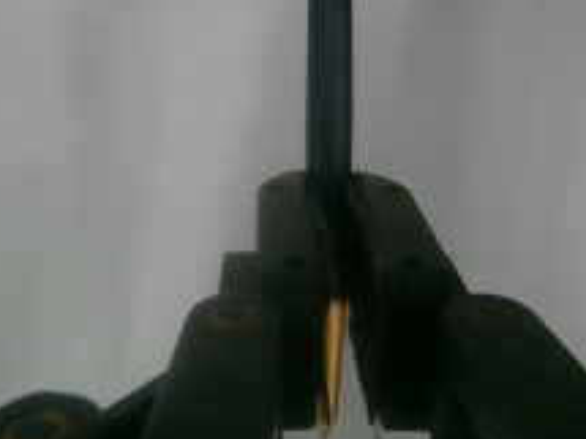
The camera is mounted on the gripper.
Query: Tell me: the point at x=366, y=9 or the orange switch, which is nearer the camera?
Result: I can't find the orange switch in this picture.
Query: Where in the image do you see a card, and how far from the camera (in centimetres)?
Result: I don't see any card in this image.
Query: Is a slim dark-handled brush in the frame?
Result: yes
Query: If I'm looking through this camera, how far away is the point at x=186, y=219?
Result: The depth of the point at x=186, y=219 is 17.2 cm.
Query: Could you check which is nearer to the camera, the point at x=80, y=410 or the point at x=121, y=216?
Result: Of the point at x=80, y=410 and the point at x=121, y=216, the lower depth value goes to the point at x=80, y=410.
